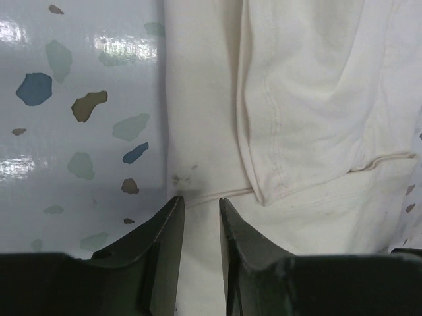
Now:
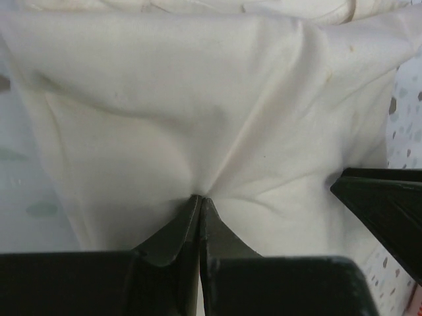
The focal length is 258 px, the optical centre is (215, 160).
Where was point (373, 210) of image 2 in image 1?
moved
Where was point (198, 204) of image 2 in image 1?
on the gripper
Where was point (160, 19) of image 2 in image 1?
out of view
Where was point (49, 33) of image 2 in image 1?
out of view
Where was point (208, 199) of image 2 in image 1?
moved
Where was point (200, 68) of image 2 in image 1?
out of view
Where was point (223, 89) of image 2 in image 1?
out of view
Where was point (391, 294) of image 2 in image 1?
out of view
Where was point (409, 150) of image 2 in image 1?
out of view
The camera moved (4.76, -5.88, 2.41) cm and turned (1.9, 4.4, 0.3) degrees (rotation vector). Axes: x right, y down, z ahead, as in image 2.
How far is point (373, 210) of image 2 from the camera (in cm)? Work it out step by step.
Match in image 1: it moved, so can't triangulate
Depth ≈ 17.6 cm
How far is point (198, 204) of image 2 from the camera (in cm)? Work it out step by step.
Match in image 1: it moves with the camera, so can't triangulate
Depth ≈ 12.9 cm
